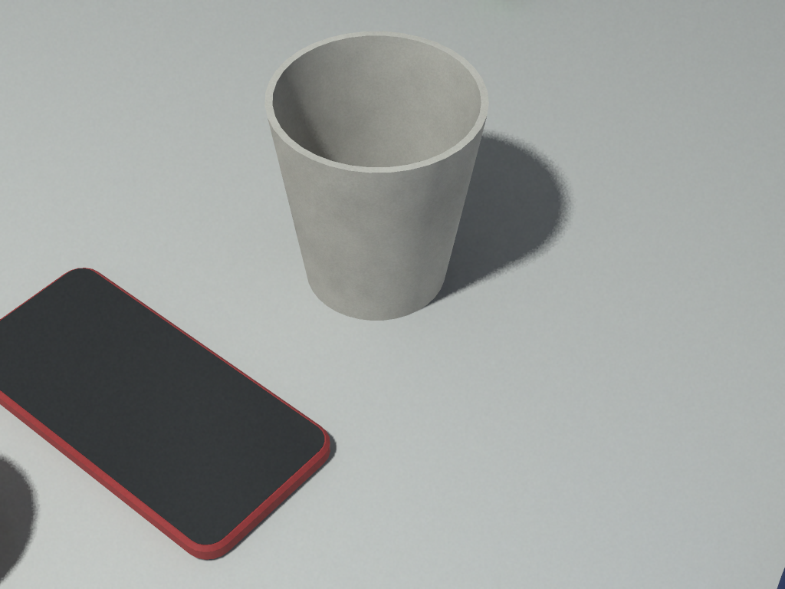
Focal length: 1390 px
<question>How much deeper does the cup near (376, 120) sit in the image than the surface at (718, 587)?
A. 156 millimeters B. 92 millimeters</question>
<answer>B. 92 millimeters</answer>
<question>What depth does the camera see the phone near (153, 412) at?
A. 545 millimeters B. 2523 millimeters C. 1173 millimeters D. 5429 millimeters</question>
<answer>A. 545 millimeters</answer>
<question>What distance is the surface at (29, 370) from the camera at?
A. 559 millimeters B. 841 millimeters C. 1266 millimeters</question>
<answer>A. 559 millimeters</answer>
